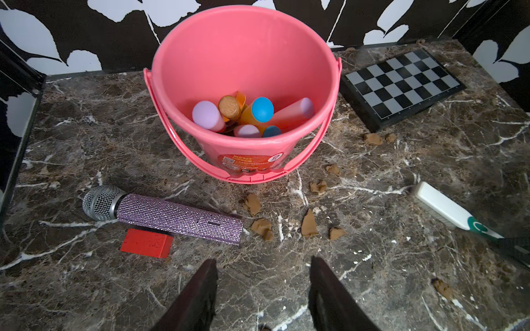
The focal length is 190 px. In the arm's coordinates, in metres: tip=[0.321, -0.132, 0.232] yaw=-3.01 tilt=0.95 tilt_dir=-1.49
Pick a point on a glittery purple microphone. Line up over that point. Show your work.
Glittery purple microphone: at (178, 215)
Where the gripper would land: (250, 264)
Gap right in the image ≈ -0.107 m
Gap up in the image ≈ 0.061 m
Image right, in the arm's axes = (cos(yaw), sin(yaw)) = (cos(-3.01), sin(-3.01)) = (-0.991, -0.131)
Image up, in the arm's axes = (-sin(yaw), cos(yaw)) = (0.131, -0.991)
Move = gap right · image right + gap up · image up = -0.107 · (-0.991, -0.131) + 0.061 · (0.131, -0.991) = (0.114, -0.046) m
Goal = tip + move = (0.321, -0.132) + (0.114, -0.046) = (0.435, -0.178) m
Length of the move = √(0.114² + (-0.046)²) = 0.123 m
Lined up before the move (within 0.02 m)? 0.123 ≥ 0.02, so no
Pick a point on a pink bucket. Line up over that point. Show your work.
Pink bucket: at (243, 57)
Where the gripper would land: (250, 264)
Gap right in the image ≈ -0.020 m
Gap up in the image ≈ 0.277 m
Image right, in the arm's axes = (cos(yaw), sin(yaw)) = (cos(-3.01), sin(-3.01)) = (-0.991, -0.131)
Image up, in the arm's axes = (-sin(yaw), cos(yaw)) = (0.131, -0.991)
Move = gap right · image right + gap up · image up = -0.020 · (-0.991, -0.131) + 0.277 · (0.131, -0.991) = (0.056, -0.272) m
Goal = tip + move = (0.321, -0.132) + (0.056, -0.272) = (0.377, -0.404) m
Length of the move = √(0.056² + (-0.272)²) = 0.278 m
Lined up before the move (within 0.02 m)? 0.278 ≥ 0.02, so no
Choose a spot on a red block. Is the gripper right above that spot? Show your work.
Red block: at (146, 243)
Where the gripper would land: (250, 264)
Gap right in the image ≈ -0.148 m
Gap up in the image ≈ 0.026 m
Image right, in the arm's axes = (cos(yaw), sin(yaw)) = (cos(-3.01), sin(-3.01)) = (-0.991, -0.131)
Image up, in the arm's axes = (-sin(yaw), cos(yaw)) = (0.131, -0.991)
Move = gap right · image right + gap up · image up = -0.148 · (-0.991, -0.131) + 0.026 · (0.131, -0.991) = (0.150, -0.006) m
Goal = tip + move = (0.321, -0.132) + (0.150, -0.006) = (0.471, -0.138) m
Length of the move = √(0.150² + (-0.006)²) = 0.150 m
Lined up (within 0.02 m)? 0.150 ≥ 0.02, so no
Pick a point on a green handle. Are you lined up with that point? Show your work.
Green handle: at (478, 225)
Where the gripper would land: (250, 264)
Gap right in the image ≈ 0.380 m
Gap up in the image ≈ 0.055 m
Image right, in the arm's axes = (cos(yaw), sin(yaw)) = (cos(-3.01), sin(-3.01)) = (-0.991, -0.131)
Image up, in the arm's axes = (-sin(yaw), cos(yaw)) = (0.131, -0.991)
Move = gap right · image right + gap up · image up = 0.380 · (-0.991, -0.131) + 0.055 · (0.131, -0.991) = (-0.369, -0.104) m
Goal = tip + move = (0.321, -0.132) + (-0.369, -0.104) = (-0.048, -0.236) m
Length of the move = √((-0.369)² + (-0.104)²) = 0.383 m
Lined up (within 0.02 m)? 0.383 ≥ 0.02, so no
